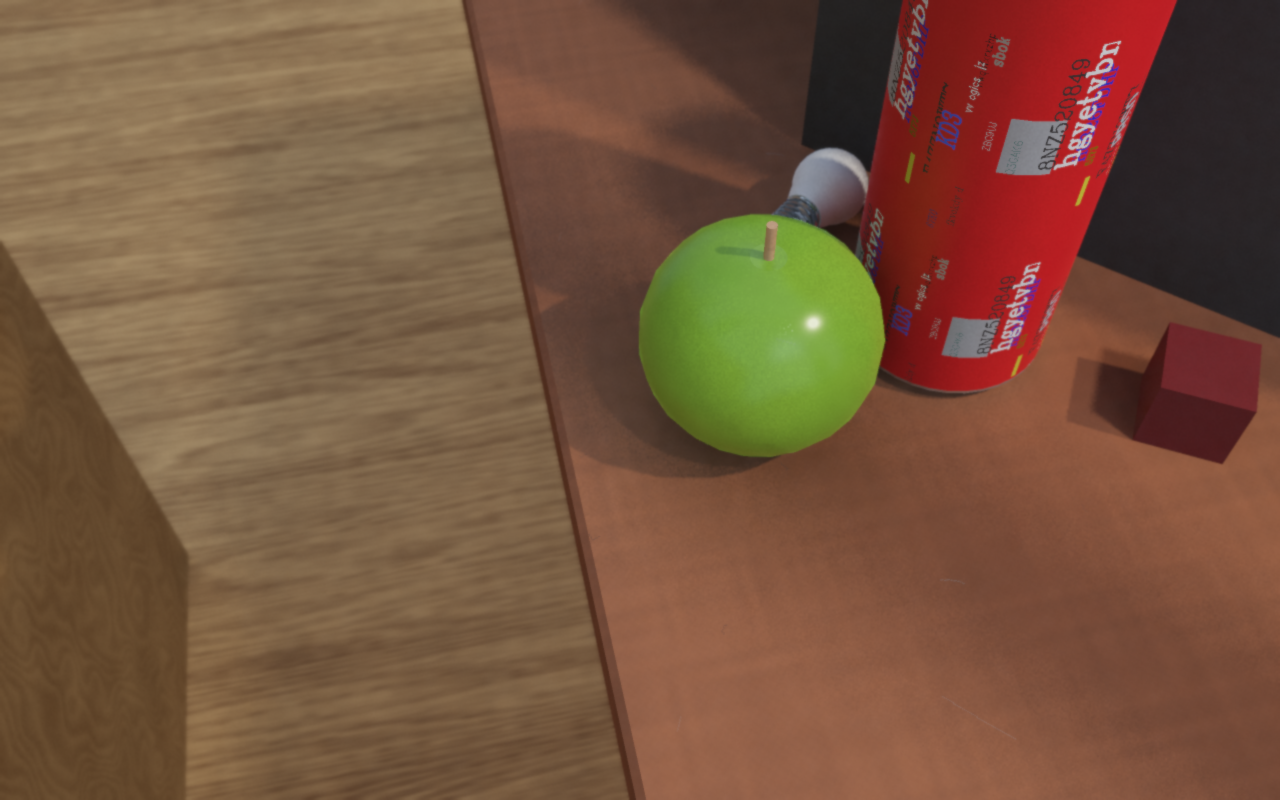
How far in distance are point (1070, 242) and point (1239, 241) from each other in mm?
69

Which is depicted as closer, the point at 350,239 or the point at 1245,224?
the point at 1245,224

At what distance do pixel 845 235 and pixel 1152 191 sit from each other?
0.08 metres

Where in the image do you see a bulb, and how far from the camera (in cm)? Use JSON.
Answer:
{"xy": [826, 189], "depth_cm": 34.6}

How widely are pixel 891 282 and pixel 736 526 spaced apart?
2.79 inches

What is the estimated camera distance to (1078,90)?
0.24 metres

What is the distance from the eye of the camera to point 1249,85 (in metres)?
0.29

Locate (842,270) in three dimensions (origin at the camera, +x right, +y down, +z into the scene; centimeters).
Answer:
(4.7, -3.0, 28.3)

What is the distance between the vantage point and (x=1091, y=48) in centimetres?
23.4

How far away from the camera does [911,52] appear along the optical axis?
257 mm

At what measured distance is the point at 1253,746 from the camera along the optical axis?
26.6 cm

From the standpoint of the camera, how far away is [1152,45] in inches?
9.59

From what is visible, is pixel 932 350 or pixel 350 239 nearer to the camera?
pixel 932 350

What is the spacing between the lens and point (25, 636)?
762 millimetres

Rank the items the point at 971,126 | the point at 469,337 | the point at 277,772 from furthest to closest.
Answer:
the point at 469,337, the point at 277,772, the point at 971,126

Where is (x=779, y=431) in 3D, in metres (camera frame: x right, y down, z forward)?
(0.032, 0.007, 0.283)

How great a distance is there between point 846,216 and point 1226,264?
102mm

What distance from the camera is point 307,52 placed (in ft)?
5.37
